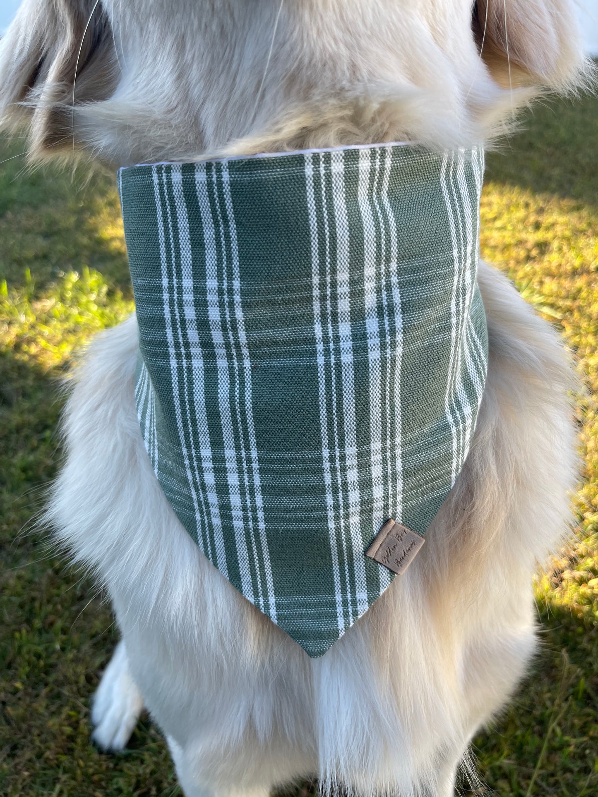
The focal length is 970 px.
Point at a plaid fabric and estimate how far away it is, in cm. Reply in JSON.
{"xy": [307, 360], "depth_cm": 43.0}
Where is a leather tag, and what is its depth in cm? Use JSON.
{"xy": [395, 546], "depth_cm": 46.6}
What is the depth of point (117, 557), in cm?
50.6
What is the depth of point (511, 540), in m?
0.50
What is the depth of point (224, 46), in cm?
39.8
